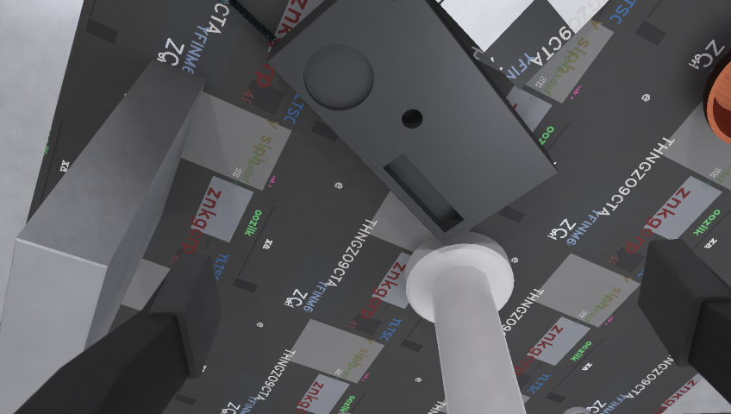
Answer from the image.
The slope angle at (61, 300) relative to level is 0 degrees.
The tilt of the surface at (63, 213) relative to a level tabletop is 90 degrees.
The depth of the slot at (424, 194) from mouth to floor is 13 mm.
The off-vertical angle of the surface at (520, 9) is 77 degrees.
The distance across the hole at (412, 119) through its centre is 14 mm.
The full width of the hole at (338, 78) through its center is 46 mm.
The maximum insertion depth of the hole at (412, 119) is 16 mm.
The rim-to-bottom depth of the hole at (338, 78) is 5 mm.
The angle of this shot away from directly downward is 33 degrees.
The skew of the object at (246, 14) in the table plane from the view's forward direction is 43 degrees.
